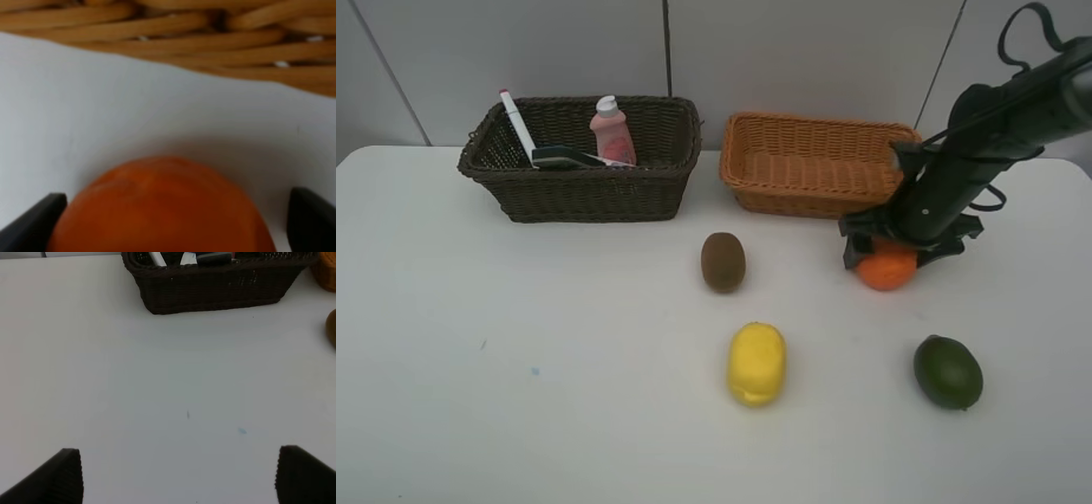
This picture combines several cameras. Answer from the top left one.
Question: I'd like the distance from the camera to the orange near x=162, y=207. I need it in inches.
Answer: 3.6 in

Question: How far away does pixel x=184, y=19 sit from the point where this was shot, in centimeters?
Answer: 11.5 cm

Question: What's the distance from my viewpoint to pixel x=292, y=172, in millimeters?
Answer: 132 mm

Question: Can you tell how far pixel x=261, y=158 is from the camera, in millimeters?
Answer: 132 mm

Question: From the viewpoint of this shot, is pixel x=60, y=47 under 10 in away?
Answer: yes

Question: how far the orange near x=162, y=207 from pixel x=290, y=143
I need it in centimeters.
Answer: 6.7 cm

